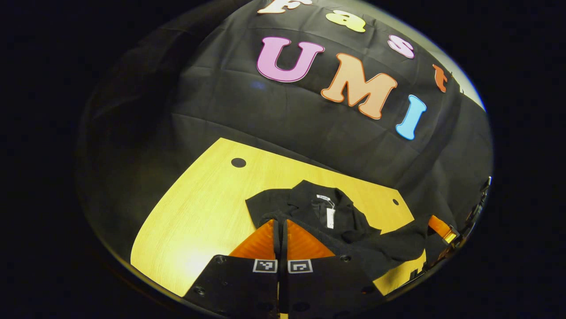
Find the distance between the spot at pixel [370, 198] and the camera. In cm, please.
The spot at pixel [370, 198] is at a depth of 51 cm.
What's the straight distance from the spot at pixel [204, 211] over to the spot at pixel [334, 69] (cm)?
The straight-line distance between the spot at pixel [204, 211] and the spot at pixel [334, 69] is 75 cm.
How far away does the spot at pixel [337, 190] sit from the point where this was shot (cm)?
Judging by eye, the spot at pixel [337, 190] is 45 cm from the camera.
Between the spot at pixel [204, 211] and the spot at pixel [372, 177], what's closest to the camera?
Of the spot at pixel [204, 211] and the spot at pixel [372, 177], the lower depth value goes to the spot at pixel [204, 211].
